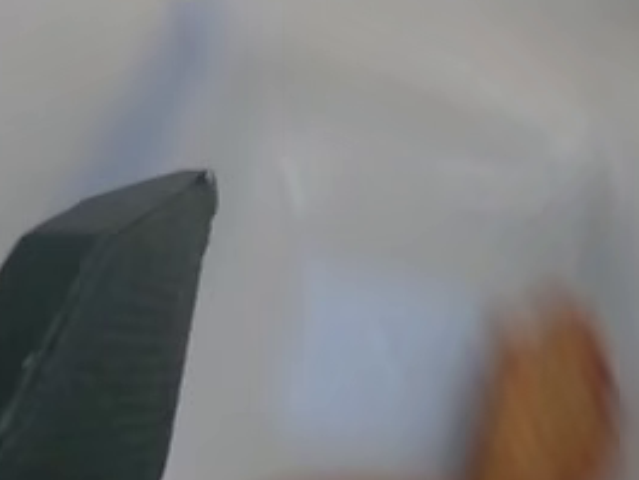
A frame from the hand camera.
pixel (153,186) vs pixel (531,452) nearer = pixel (153,186)
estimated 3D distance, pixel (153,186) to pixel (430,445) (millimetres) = 143
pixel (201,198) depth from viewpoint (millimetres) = 99
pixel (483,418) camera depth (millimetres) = 219
